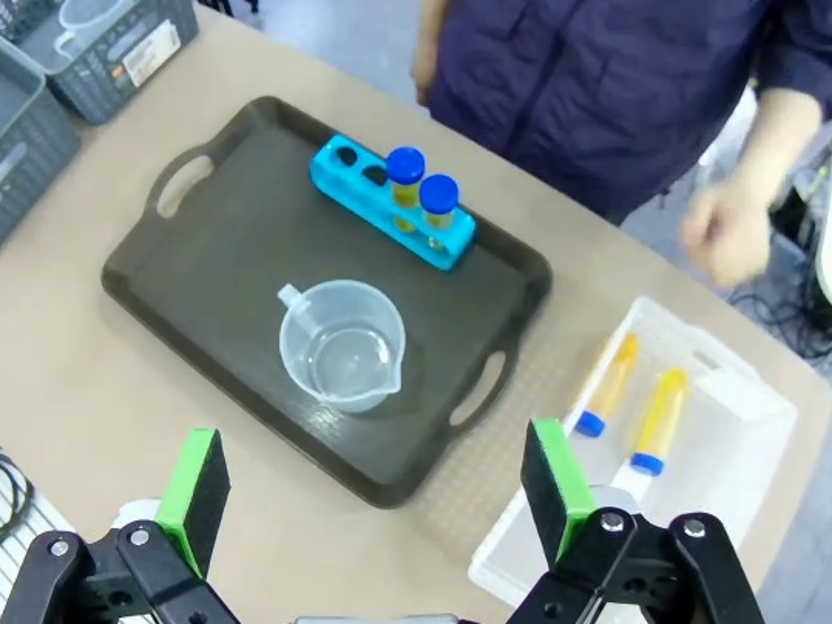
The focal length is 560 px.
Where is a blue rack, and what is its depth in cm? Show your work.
Position in the image: (346, 170)
Edge pixels: (318, 151), (464, 248)
Size in pixels = √((464 − 318)² + (248 − 151)²) = 175 px
Actual size ≈ 17.4 cm
Depth = focal length × actual size / size in pixels = 560 × 17.4 / 175 = 55.7 cm
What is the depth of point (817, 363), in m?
1.312
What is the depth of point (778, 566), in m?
1.156
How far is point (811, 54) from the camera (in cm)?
40.3
